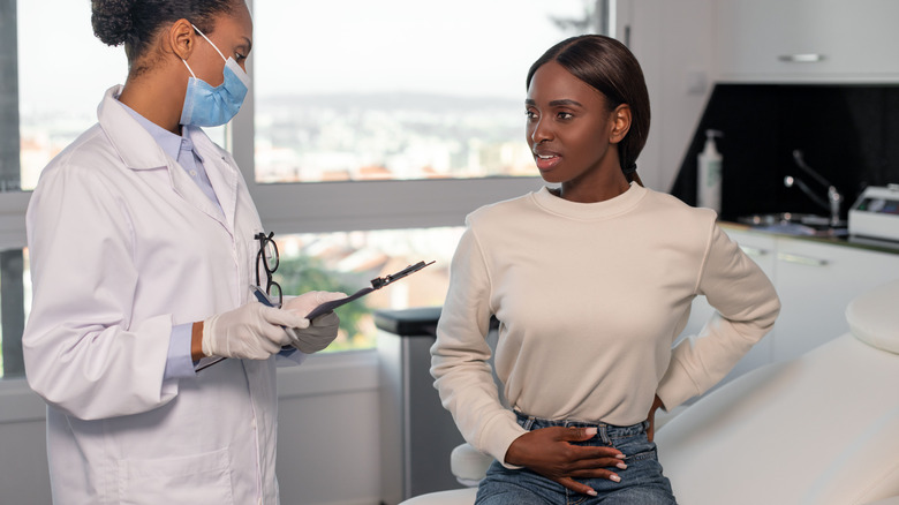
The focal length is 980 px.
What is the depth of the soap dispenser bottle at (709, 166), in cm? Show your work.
Opposite edges: (710, 129), (708, 209)
Actual size ~ 27.4 cm
Size in the image = sqrt((710 - 708)**2 + (209 - 129)**2) = 80 px
Depth = focal length * actual size / size in the image = 980 * 27.4 / 80 = 335.6 cm
